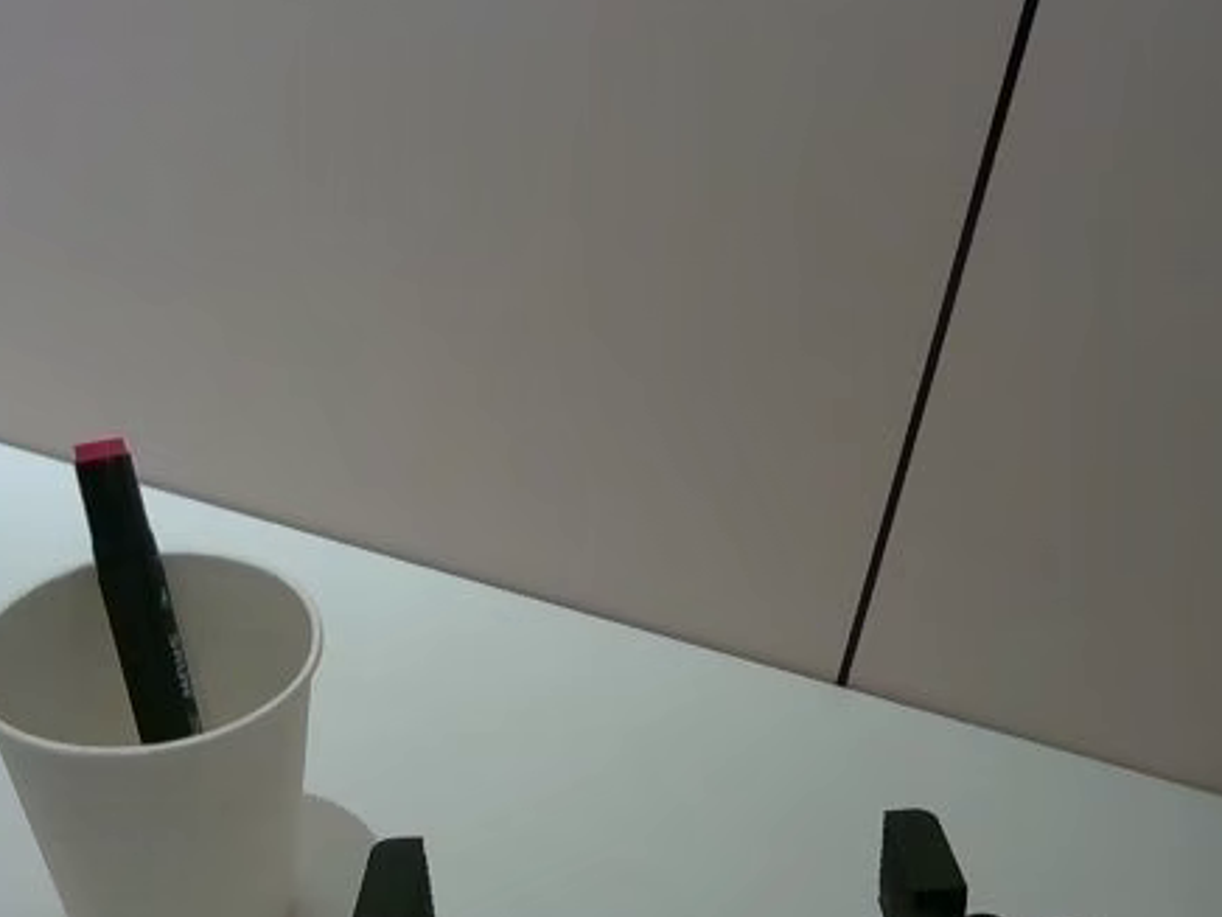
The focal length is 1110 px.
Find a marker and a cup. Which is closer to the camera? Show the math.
Marker: pixel (135, 590), depth ≈ 31.3 cm
Cup: pixel (166, 839), depth ≈ 28.0 cm
Comparison: 28.0 < 31.3
Closer to the camera: cup
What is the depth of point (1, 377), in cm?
56.5
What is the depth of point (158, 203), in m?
0.49
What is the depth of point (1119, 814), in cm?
45.4
